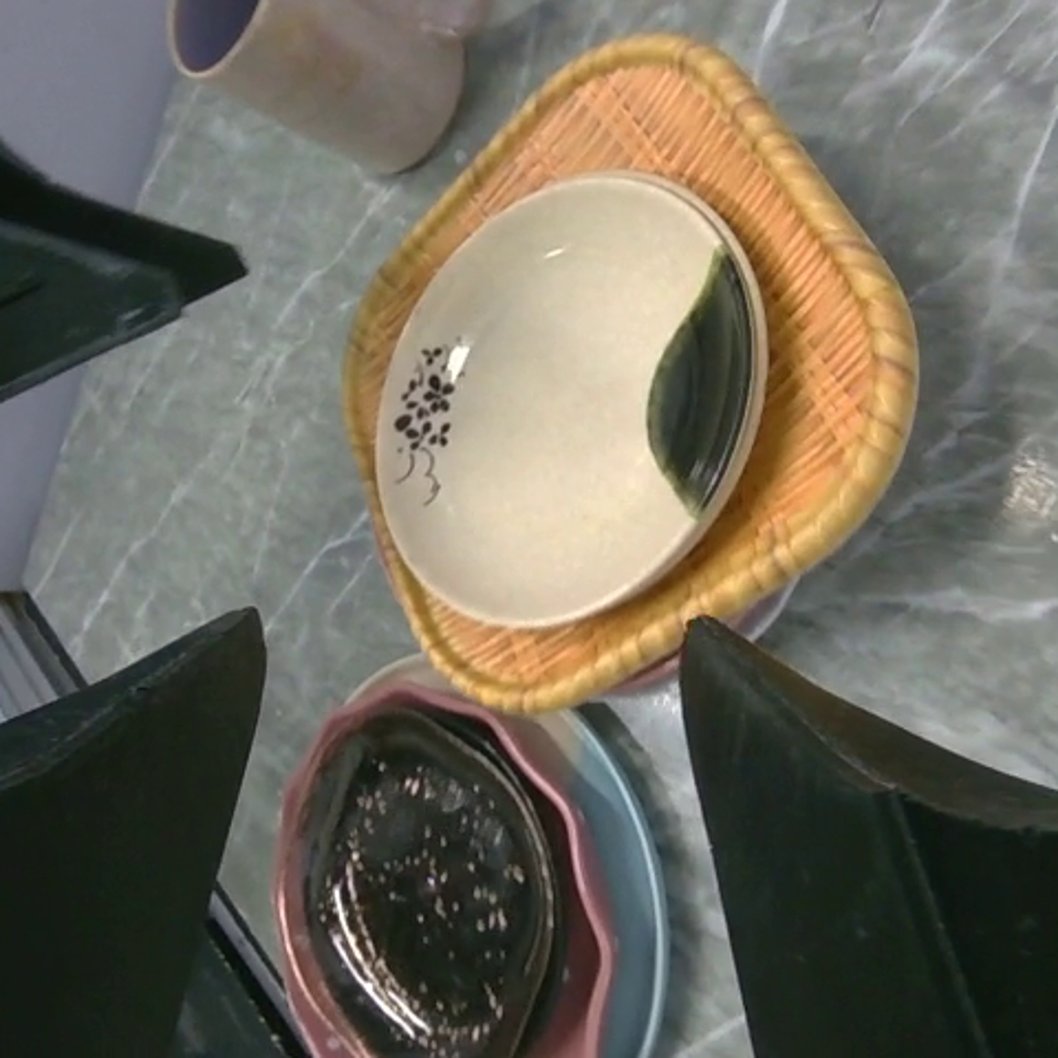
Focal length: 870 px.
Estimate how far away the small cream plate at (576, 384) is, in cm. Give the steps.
Physical size ≈ 15.1 cm
Edge pixels: (465, 614), (678, 188)
Apparent size = √((678 − 465)² + (614 − 188)²) = 476 px
Depth = focal length × physical size / apparent size = 870 × 15.1 / 476 = 27.6 cm
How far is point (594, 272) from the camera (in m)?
0.298
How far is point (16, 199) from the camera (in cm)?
30.9
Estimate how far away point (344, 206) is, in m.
0.489
